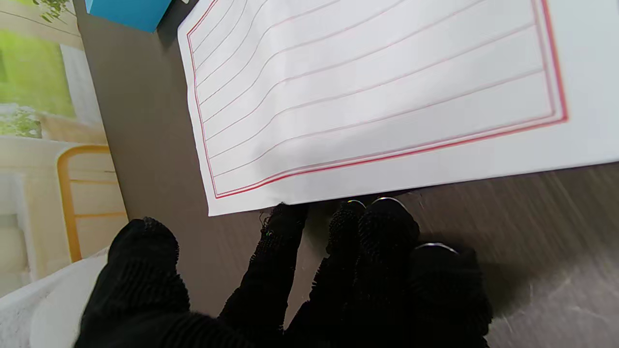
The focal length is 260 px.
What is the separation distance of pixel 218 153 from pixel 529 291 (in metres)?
0.201

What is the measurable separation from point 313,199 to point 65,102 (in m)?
0.457

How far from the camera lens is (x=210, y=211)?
0.757 ft

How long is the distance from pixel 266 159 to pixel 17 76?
441 mm

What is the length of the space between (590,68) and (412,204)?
72 millimetres

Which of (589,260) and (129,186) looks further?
(129,186)

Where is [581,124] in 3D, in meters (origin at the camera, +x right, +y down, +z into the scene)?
(0.089, -0.019, 0.083)

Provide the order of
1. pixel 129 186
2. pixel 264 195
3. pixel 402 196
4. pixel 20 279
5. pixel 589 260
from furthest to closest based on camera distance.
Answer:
pixel 129 186 > pixel 20 279 > pixel 264 195 > pixel 402 196 > pixel 589 260

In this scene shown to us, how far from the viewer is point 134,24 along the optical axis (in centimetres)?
24.9

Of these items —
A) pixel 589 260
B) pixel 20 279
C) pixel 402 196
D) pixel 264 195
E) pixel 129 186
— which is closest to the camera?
pixel 589 260

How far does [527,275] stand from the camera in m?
0.096

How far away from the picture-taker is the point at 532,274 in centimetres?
9.4

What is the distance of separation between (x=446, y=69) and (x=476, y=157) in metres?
0.037

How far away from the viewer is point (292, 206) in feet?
0.539

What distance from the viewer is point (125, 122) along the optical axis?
1.145ft

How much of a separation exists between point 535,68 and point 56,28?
651 mm

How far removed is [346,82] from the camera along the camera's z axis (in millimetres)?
134

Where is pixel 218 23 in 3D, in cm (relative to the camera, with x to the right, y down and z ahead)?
(-6.3, -12.0, 19.6)

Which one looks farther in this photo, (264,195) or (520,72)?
(264,195)

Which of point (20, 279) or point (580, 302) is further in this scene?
point (20, 279)

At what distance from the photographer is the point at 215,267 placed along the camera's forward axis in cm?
23.5

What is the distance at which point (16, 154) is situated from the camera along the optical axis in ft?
1.056

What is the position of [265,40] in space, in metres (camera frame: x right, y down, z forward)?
(-0.023, -0.090, 0.166)
